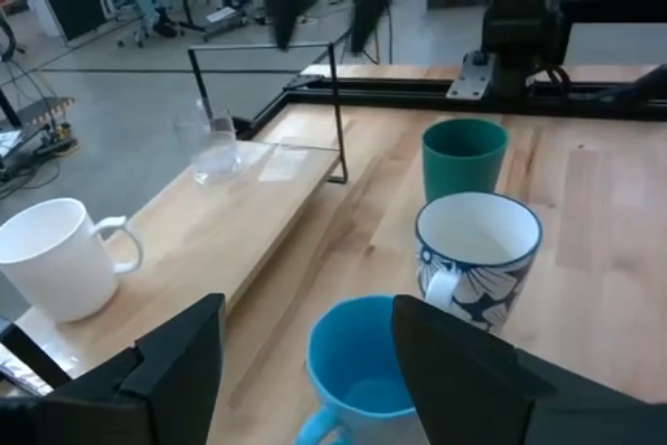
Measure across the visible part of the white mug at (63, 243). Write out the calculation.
Real size ≈ 11.2 cm
Edge pixels: (30, 207), (111, 296)
Apparent size = √((111 − 30)² + (296 − 207)²) = 120 px
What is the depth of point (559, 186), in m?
0.476
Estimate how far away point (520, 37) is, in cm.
53.8
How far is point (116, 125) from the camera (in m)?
3.079
